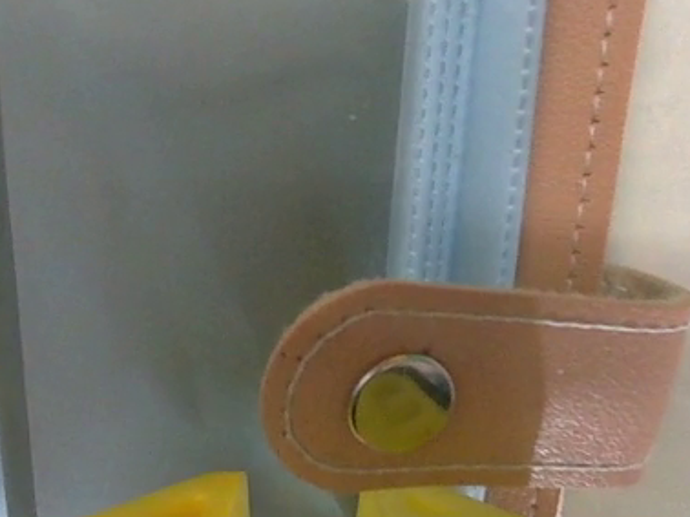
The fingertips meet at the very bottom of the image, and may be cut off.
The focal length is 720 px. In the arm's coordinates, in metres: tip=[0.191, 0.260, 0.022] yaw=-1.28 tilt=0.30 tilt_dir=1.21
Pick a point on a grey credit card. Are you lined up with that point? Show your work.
Grey credit card: at (194, 218)
Spot straight below the gripper: (307, 508)
Gap right in the image ≈ -0.014 m
Gap up in the image ≈ 0.039 m
Image right, in the arm's axes = (cos(yaw), sin(yaw)) = (cos(-1.28), sin(-1.28)) = (0.287, -0.958)
Image up, in the arm's axes = (-sin(yaw), cos(yaw)) = (0.958, 0.287)
Move = gap right * image right + gap up * image up = -0.014 * (0.287, -0.958) + 0.039 * (0.958, 0.287) = (0.033, 0.025) m
Target = tip + move = (0.191, 0.260) + (0.033, 0.025) = (0.224, 0.285) m
Distance to move = sqrt(0.033^2 + 0.025^2) = 0.041 m
Lined up (within 0.02 m)? 0.041 >= 0.02, so no
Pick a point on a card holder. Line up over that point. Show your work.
Card holder: at (575, 108)
Spot straight below the gripper: (307, 508)
Gap right in the image ≈ 0.028 m
Gap up in the image ≈ 0.052 m
Image right, in the arm's axes = (cos(yaw), sin(yaw)) = (cos(-1.28), sin(-1.28)) = (0.287, -0.958)
Image up, in the arm's axes = (-sin(yaw), cos(yaw)) = (0.958, 0.287)
Move = gap right * image right + gap up * image up = 0.028 * (0.287, -0.958) + 0.052 * (0.958, 0.287) = (0.058, -0.012) m
Target = tip + move = (0.191, 0.260) + (0.058, -0.012) = (0.249, 0.248) m
Distance to move = sqrt(0.058^2 + (-0.012)^2) = 0.059 m
Lined up already (within 0.02 m)? 0.059 >= 0.02, so no
